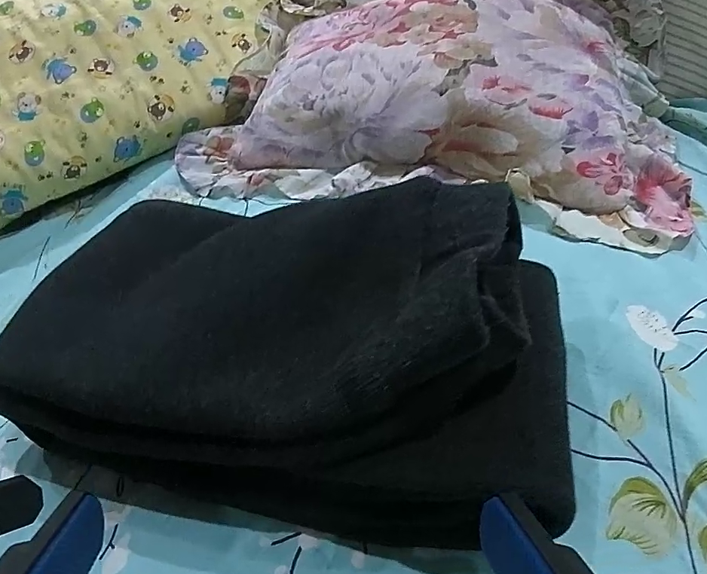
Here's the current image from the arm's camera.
Where in the image can you see a floral ruffled pillow?
column 462, row 92
Can you see whether point column 329, row 109 or point column 166, row 203 is farther from the camera?
point column 329, row 109
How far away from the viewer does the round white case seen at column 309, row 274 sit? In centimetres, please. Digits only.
Not found.
